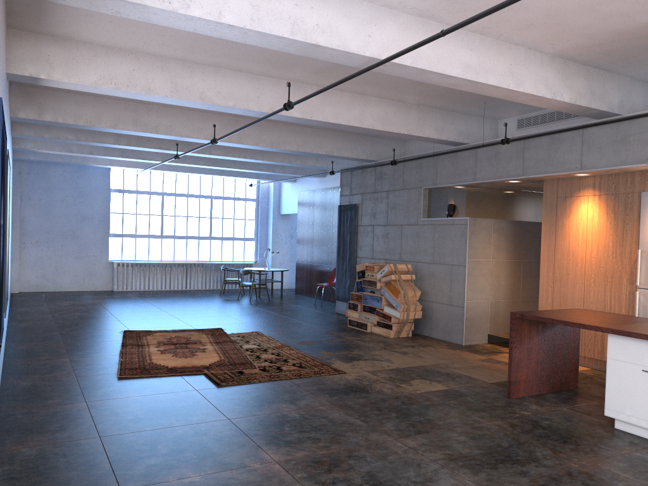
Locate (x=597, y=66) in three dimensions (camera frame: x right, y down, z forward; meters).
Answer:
(3.11, -2.36, 6.99)

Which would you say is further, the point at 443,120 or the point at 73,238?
the point at 73,238

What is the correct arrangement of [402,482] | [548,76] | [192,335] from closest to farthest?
[402,482], [548,76], [192,335]

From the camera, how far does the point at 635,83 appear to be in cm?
751

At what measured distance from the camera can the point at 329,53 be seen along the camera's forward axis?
5.34m

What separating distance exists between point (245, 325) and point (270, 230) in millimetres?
8270

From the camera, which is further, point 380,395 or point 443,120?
point 443,120

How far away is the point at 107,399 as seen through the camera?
570 centimetres

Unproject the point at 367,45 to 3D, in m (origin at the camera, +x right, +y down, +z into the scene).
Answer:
(0.19, -2.01, 5.37)

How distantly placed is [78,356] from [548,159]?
707cm

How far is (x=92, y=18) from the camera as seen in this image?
5.97 m

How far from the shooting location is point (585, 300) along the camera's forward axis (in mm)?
7949

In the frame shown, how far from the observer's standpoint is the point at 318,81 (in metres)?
8.06

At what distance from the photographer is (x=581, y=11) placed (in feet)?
17.7

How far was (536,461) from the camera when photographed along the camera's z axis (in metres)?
4.42

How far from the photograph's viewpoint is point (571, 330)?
6.67 meters

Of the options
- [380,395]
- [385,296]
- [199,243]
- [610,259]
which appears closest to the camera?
[380,395]

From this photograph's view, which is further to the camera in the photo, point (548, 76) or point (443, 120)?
point (443, 120)

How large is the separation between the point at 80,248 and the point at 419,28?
13.5 metres

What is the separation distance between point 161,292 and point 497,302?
1058 centimetres

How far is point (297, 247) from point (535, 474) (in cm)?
1365

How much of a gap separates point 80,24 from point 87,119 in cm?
350

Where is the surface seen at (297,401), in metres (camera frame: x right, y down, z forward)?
(-0.53, 1.52, 5.84)
